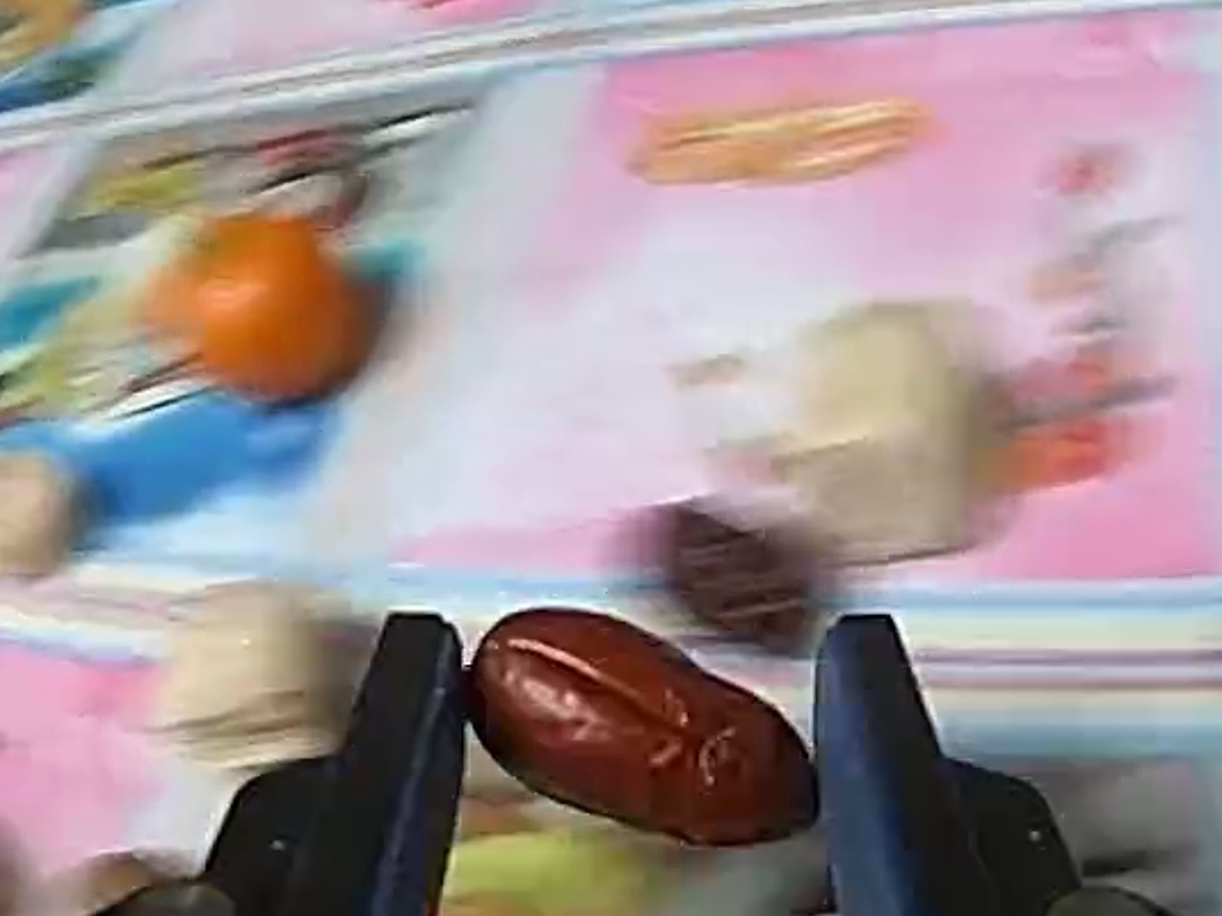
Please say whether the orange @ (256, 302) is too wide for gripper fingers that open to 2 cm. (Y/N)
Y
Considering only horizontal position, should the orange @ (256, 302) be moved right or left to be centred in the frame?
Right
